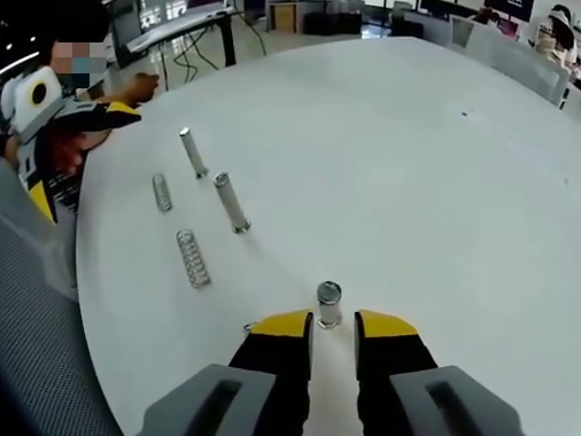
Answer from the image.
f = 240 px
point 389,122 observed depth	29.7 centimetres
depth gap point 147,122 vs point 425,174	15.7 centimetres
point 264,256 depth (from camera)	19.1 centimetres
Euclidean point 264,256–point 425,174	18.4 centimetres
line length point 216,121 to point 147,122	17.5 centimetres
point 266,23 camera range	376.0 centimetres
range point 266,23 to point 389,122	517.3 centimetres
